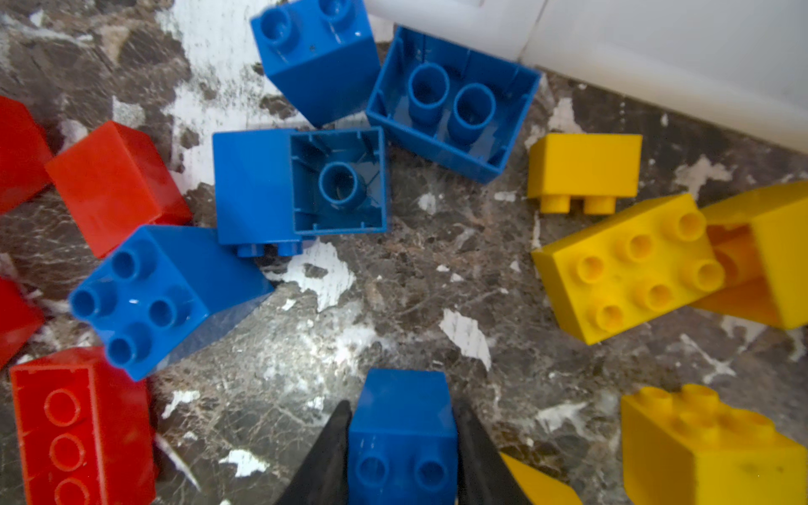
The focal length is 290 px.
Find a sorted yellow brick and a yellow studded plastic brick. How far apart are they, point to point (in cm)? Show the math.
Sorted yellow brick: pixel (638, 265), depth ≈ 9.3 cm
Yellow studded plastic brick: pixel (587, 165), depth ≈ 9.6 cm
Gap in the image plane ≈ 3.5 cm
Depth gap = 9.6 − 9.3 = 0.3 cm
Distance = √(gap in the image plane² + depth gap²) = √(3.5² + 0.3²) = 3.5 cm
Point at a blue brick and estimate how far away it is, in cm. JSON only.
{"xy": [169, 293], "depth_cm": 8.0}
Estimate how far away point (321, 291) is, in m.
0.12
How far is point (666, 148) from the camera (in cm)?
10.9
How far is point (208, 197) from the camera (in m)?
0.12
